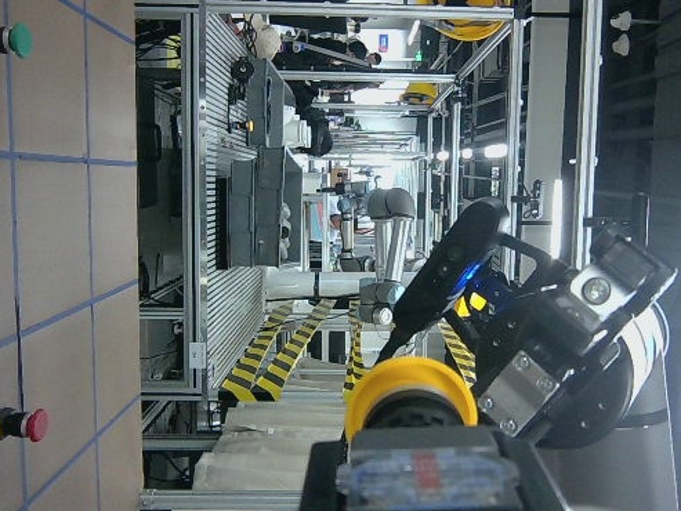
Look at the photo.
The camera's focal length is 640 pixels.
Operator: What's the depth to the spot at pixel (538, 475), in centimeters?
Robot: 13.5 centimeters.
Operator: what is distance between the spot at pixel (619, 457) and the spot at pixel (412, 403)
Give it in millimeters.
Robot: Roughly 262 millimeters in a straight line.
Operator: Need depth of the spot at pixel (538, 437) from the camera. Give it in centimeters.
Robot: 23.5 centimeters.
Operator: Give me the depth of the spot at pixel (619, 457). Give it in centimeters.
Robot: Looks like 37.9 centimeters.
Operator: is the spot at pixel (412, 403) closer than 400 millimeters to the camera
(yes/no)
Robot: yes
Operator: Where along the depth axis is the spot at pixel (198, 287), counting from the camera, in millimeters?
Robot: Its depth is about 1820 millimeters.
